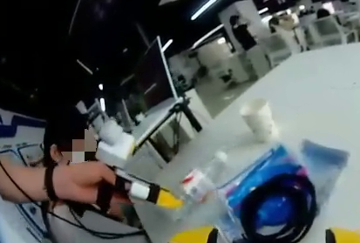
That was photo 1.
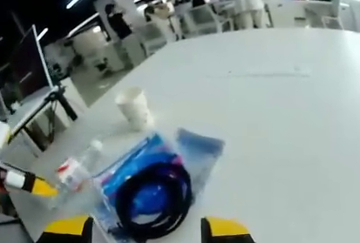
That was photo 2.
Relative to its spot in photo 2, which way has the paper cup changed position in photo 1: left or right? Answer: right
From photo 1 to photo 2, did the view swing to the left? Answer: no
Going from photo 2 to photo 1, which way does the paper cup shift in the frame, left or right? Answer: right
